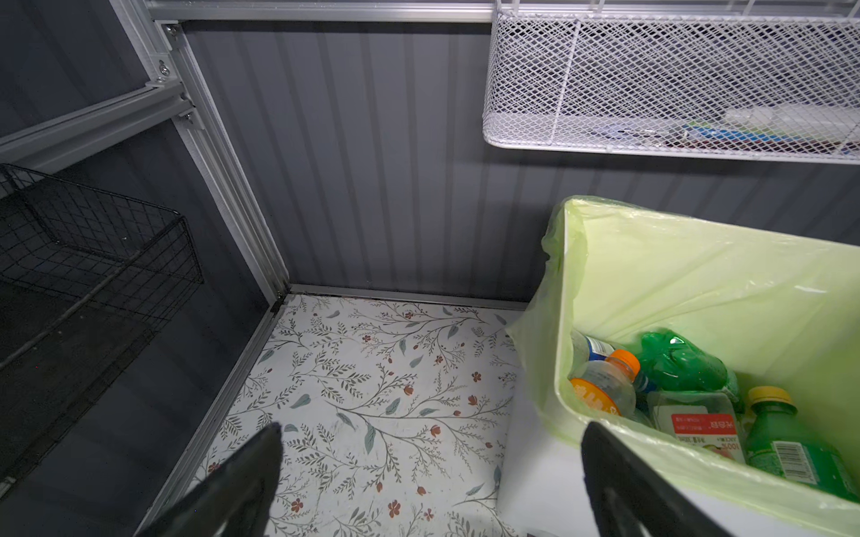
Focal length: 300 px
Input: I need the green bottle at pixel (786, 450) lined up with the gripper without moving the gripper. Should I move it left or right, as it appears in the image?
Output: Left
Input: Which sideways direction should the gripper take to stay clear of the bin at pixel (759, 293)?
Output: Left
Input: For reaching the bin at pixel (759, 293), does the green bottle at pixel (786, 450) go up or down in the picture?
Output: Up
